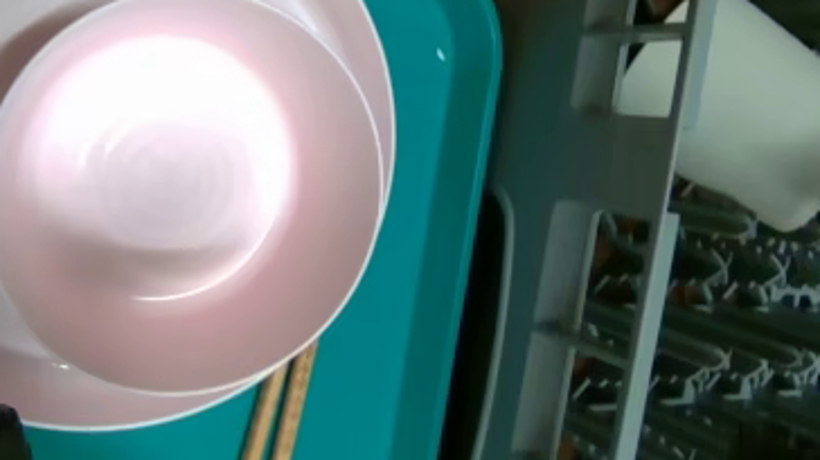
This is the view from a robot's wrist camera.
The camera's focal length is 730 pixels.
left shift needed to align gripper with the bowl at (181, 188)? Yes.
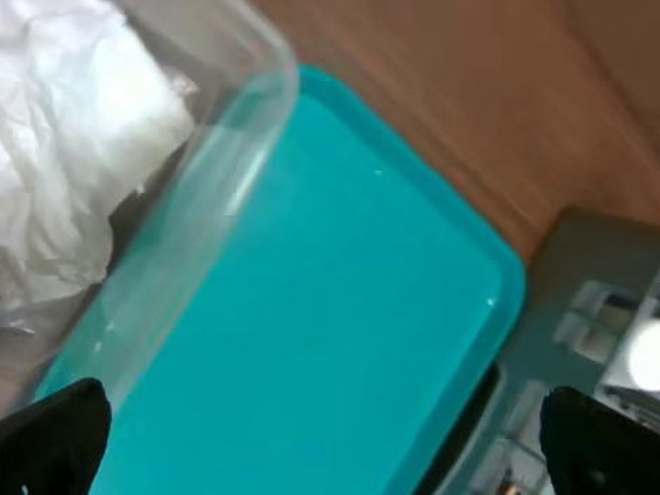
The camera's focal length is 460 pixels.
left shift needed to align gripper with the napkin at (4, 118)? Yes.
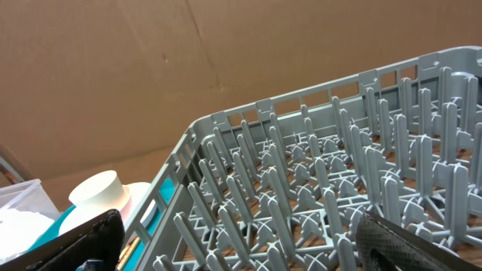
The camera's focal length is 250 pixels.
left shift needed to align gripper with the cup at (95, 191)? Yes.
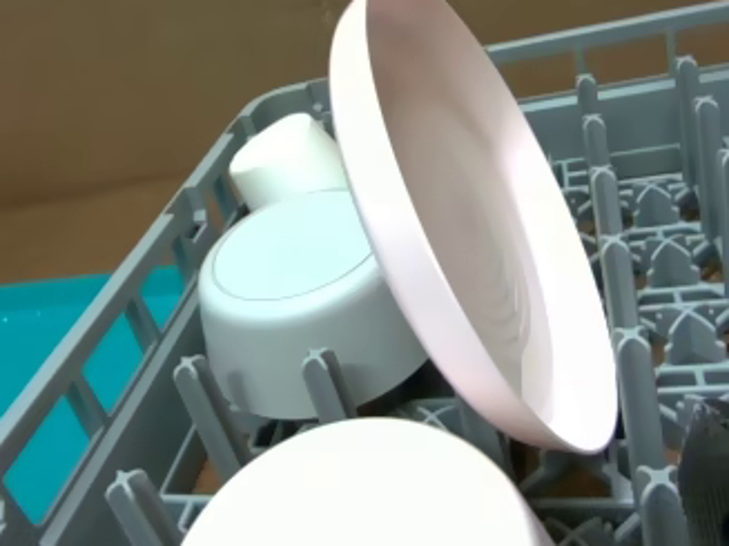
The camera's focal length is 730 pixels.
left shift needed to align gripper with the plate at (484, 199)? No.
